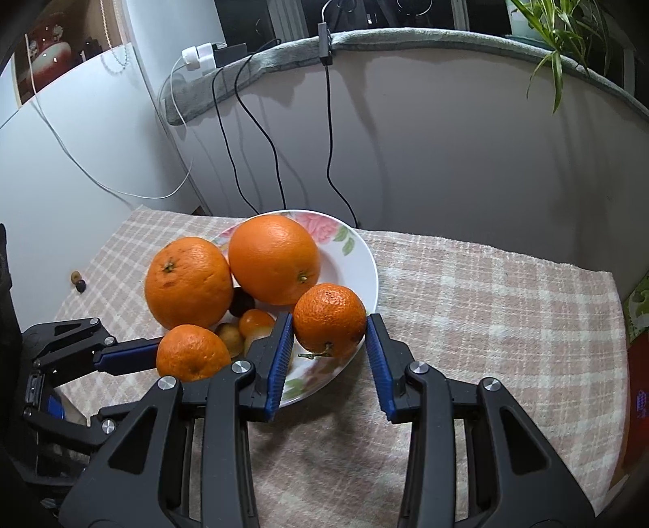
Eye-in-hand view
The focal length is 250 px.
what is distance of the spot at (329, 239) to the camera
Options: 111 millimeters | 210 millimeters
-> 210 millimeters
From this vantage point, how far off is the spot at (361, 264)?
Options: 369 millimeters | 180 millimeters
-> 180 millimeters
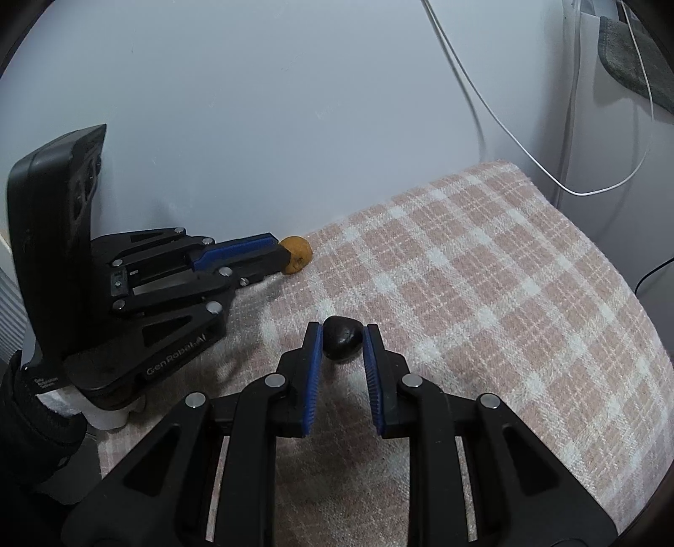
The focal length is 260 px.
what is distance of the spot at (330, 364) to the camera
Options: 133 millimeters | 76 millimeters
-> 133 millimeters
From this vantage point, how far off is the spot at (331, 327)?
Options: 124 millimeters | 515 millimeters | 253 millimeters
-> 124 millimeters
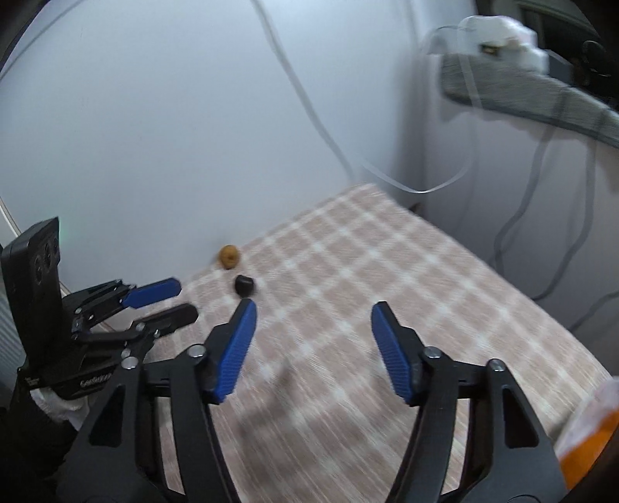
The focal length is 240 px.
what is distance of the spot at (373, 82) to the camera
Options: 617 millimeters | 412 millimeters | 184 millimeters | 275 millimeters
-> 275 millimeters
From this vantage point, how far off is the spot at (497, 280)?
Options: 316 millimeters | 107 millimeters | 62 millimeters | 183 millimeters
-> 183 millimeters
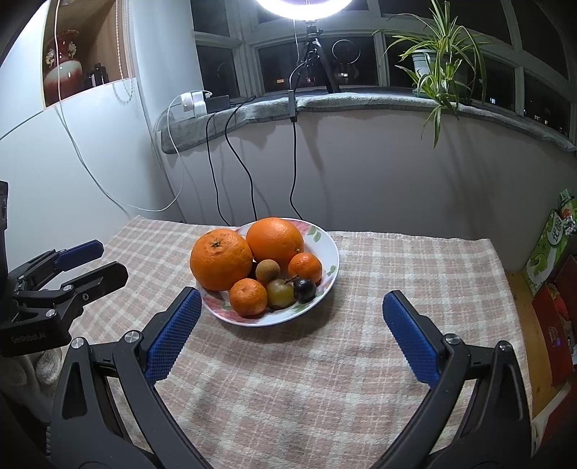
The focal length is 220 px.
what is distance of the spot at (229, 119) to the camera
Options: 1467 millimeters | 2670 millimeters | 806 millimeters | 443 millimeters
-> 443 millimeters
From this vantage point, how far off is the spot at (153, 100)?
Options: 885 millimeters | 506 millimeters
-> 506 millimeters
